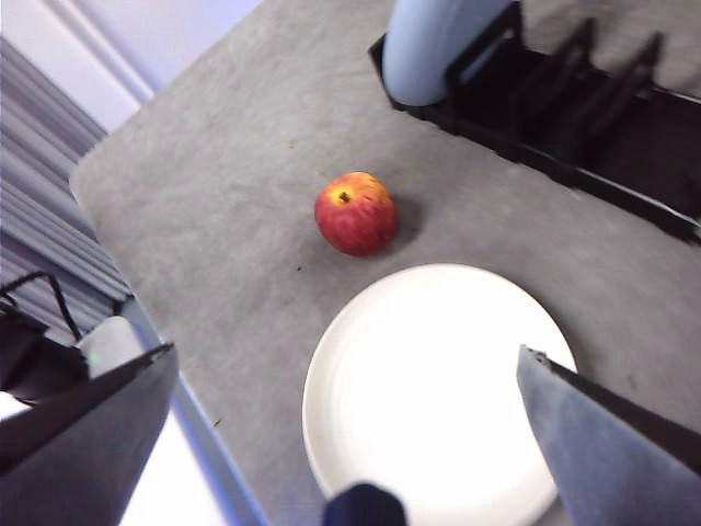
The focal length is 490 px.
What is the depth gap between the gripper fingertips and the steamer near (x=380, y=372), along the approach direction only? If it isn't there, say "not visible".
not visible
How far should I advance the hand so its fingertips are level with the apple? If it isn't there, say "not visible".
About 29.4cm
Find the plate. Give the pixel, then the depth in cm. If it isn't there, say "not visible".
(x=438, y=393), 37.5cm
